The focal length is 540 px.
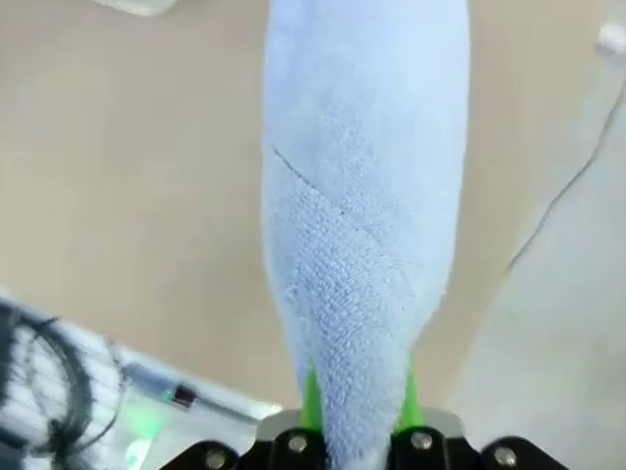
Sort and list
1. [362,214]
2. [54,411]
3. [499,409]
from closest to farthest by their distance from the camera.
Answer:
[362,214] < [54,411] < [499,409]

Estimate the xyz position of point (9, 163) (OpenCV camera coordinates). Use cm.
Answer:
(-28.7, -6.4, 45.0)

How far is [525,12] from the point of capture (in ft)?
1.40

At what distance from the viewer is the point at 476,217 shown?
0.46 m

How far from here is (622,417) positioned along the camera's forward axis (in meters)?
1.47

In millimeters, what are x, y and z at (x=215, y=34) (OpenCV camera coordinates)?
(-85, -169, 432)

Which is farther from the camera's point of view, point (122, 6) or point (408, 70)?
point (122, 6)

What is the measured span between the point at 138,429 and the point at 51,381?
0.13m

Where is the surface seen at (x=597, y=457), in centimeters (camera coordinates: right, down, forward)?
(91.3, 74.2, 148.6)

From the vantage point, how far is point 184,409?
623 millimetres

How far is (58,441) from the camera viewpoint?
632mm

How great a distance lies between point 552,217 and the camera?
4.505ft

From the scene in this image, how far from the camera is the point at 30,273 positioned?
46.6cm

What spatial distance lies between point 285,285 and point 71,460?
660 millimetres

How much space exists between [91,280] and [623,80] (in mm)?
1457

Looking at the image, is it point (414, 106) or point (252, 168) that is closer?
point (414, 106)

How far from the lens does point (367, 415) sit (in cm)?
11.1

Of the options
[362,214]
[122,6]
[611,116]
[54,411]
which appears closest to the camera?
[362,214]

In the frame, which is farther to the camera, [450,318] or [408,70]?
[450,318]

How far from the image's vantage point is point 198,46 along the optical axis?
0.43 m

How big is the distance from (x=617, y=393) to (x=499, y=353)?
1.519ft

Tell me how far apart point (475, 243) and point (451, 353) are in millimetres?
105

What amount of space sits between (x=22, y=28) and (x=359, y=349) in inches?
18.65
